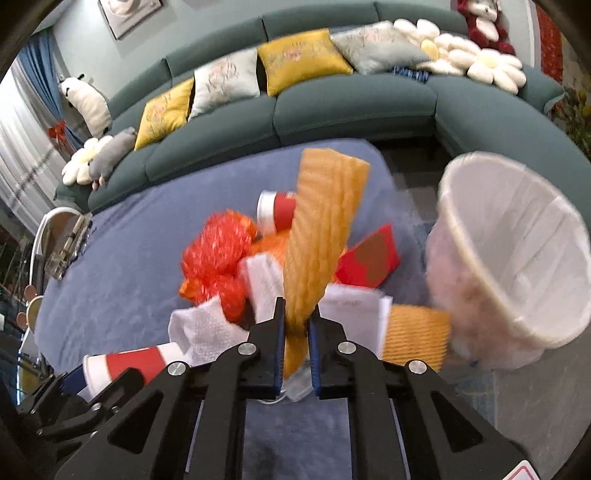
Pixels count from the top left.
Give the depth of pixel (357, 112) relative to the camera. Measure in cm. The camera is 75.8 cm from pixel (357, 112).
Are the camera and pixel (110, 171) separated by more than 200 cm? Reply YES or NO. NO
I'd like the distance from the camera to pixel (260, 261). Measure in cm. It's 21.2 cm away.
Which is the more faraway one, pixel (171, 354) or pixel (249, 143)? Pixel (249, 143).
What's the as-the-crow-flies distance from pixel (357, 112) to pixel (171, 354)? Measure in cm. 92.4 cm or so.
Pixel (399, 325) is how far from the camera? Measure in cm. It's 19.4 cm away.
i need the depth for pixel (129, 210)
Measure in cm. I'd estimate 53.7 cm.
Please compute the straight-line distance between pixel (249, 143) and pixel (260, 261). Measure in cm. That's roughly 80.9 cm.
